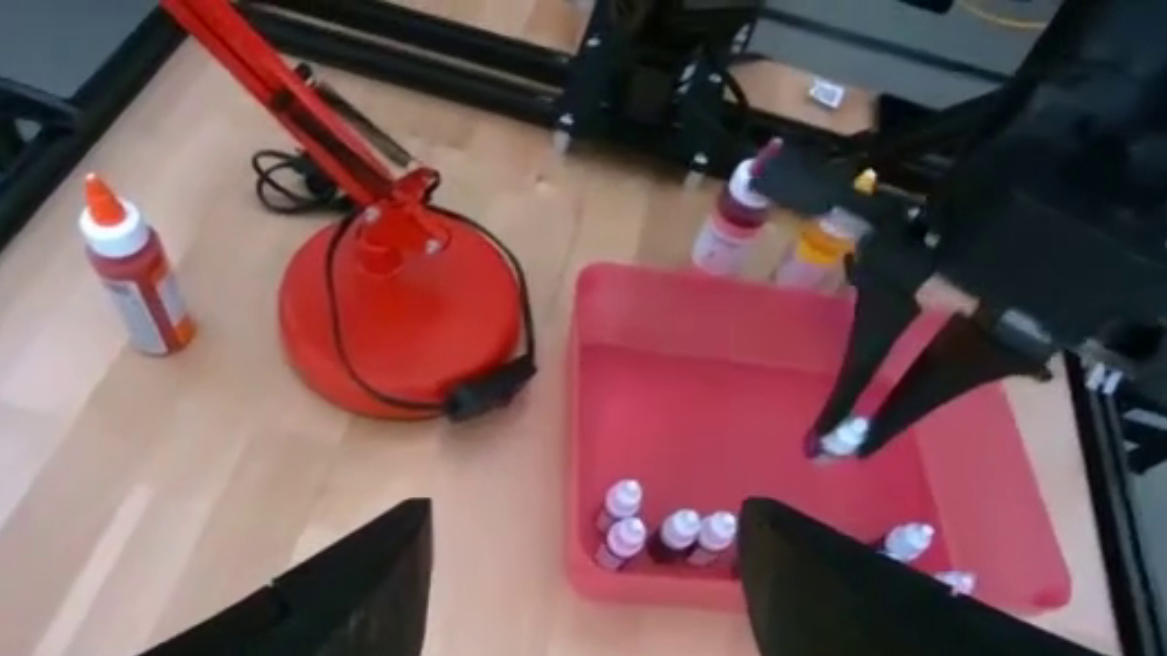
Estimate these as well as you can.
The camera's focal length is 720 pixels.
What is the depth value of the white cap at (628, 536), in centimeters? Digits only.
36.8
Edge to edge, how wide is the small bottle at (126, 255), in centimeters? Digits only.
3.2
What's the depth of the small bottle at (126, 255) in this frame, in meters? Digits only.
0.354
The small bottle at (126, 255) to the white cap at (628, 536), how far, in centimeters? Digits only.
28.7
